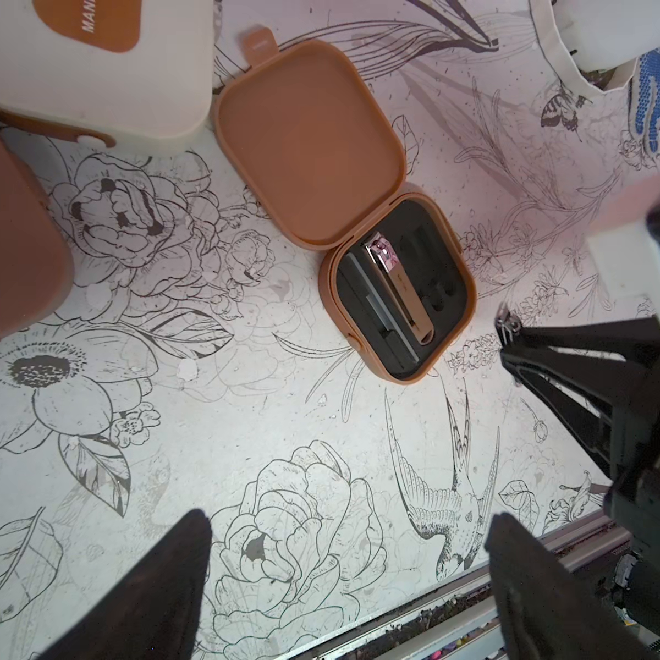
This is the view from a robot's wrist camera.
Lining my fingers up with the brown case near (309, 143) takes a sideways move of 2.8 cm to the left.
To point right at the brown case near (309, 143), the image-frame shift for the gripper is up.
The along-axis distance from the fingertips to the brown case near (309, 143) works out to 20.5 cm.
